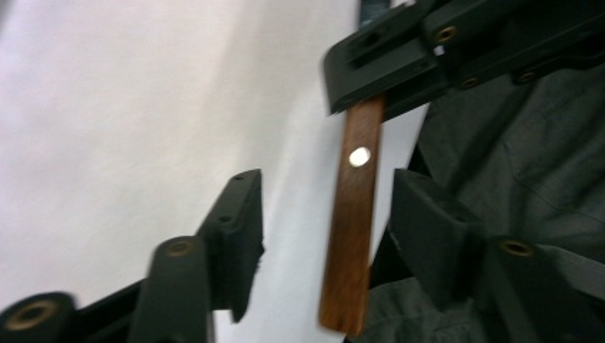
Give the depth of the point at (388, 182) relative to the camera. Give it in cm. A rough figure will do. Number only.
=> 19
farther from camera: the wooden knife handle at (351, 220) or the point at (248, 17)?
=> point at (248, 17)
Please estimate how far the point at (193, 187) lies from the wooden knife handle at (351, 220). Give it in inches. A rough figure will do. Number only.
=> 4
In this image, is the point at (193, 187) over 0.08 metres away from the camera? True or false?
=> True.
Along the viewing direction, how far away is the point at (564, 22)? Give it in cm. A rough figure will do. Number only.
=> 10
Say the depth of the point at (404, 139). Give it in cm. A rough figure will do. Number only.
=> 19
